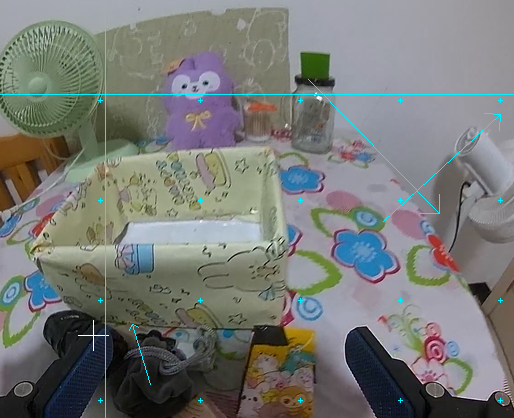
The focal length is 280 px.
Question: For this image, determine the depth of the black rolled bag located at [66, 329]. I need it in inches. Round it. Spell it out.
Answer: Seven inches.

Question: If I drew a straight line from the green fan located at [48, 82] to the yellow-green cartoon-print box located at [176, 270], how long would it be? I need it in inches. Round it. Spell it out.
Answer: Fifteen inches.

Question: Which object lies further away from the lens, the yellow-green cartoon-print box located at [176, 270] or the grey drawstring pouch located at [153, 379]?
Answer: The yellow-green cartoon-print box.

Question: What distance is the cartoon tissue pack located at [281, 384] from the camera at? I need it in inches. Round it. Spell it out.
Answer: Six inches.

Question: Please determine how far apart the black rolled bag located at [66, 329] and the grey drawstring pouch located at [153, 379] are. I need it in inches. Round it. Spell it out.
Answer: Four inches.

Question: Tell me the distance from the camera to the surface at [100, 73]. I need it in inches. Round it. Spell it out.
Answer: Fourteen inches.

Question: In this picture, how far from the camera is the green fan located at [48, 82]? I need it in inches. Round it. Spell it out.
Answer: Twelve inches.

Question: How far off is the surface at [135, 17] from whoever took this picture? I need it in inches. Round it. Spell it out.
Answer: Eighteen inches.

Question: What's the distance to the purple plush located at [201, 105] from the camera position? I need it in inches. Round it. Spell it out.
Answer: Nineteen inches.

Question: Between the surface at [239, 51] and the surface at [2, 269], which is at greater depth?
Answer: The surface at [239, 51].

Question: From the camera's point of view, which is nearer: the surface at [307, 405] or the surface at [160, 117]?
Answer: The surface at [307, 405].

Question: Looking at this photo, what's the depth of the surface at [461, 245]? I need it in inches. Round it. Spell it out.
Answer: Thirty-four inches.

